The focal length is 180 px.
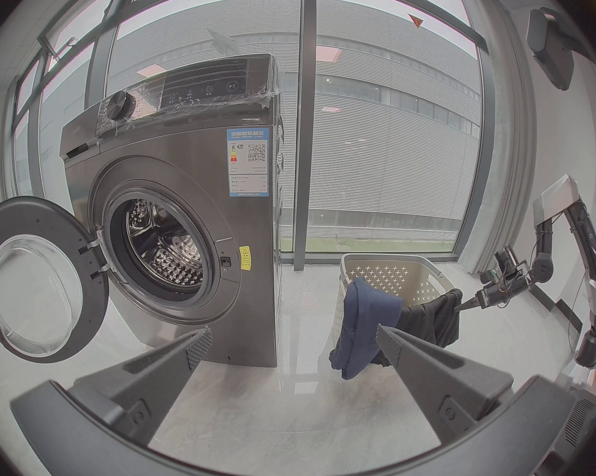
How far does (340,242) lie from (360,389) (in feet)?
2.964

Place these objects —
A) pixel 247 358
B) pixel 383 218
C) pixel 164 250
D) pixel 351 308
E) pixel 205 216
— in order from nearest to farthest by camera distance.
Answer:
pixel 205 216 < pixel 351 308 < pixel 247 358 < pixel 164 250 < pixel 383 218

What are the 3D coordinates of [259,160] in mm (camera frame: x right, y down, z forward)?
(-59, -120, 259)

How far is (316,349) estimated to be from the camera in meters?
0.623

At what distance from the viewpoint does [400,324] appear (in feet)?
1.349

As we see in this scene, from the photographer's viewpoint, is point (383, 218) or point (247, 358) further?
point (383, 218)

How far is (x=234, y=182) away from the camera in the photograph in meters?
0.270

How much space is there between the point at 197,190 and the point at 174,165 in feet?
0.202

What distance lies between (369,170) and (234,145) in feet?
3.218

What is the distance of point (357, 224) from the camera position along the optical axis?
1180 millimetres

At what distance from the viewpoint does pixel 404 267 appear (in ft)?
2.115

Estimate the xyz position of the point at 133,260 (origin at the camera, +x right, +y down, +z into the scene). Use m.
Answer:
(-0.484, 0.065, 0.397)

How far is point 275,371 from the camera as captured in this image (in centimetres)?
52.7

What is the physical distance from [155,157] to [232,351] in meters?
0.559

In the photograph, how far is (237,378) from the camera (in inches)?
19.23

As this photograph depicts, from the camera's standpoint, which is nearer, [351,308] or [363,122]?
[351,308]

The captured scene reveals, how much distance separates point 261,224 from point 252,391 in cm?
55.5

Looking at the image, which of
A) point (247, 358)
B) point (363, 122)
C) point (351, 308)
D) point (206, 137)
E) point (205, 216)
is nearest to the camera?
point (206, 137)

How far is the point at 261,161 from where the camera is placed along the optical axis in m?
0.259

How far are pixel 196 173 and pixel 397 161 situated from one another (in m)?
1.156

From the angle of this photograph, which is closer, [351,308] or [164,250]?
[351,308]

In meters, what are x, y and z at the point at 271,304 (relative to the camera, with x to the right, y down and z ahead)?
(-0.060, 0.154, 0.387)

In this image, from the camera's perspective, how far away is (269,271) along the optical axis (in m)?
0.345
